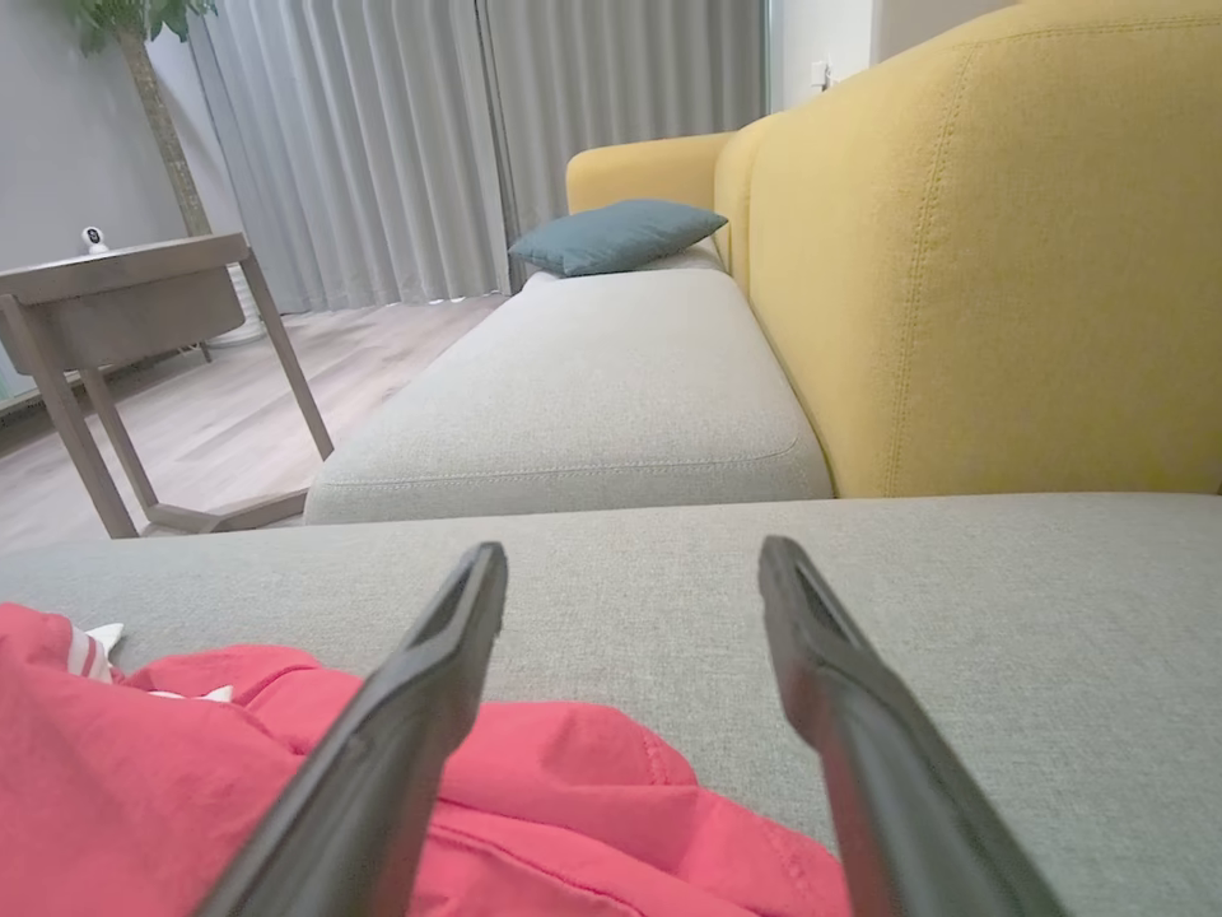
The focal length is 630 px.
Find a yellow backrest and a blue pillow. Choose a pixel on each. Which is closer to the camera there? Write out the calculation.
Yellow backrest: at (1026, 212), depth ~ 42.8 cm
Blue pillow: at (602, 240), depth ~ 161.3 cm
Compare the depths: 42.8 < 161.3
Answer: yellow backrest
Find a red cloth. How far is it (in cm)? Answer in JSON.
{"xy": [98, 787], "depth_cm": 20.9}
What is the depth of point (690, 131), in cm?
329.4
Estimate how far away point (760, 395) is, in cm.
70.9
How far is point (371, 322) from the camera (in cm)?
339.3
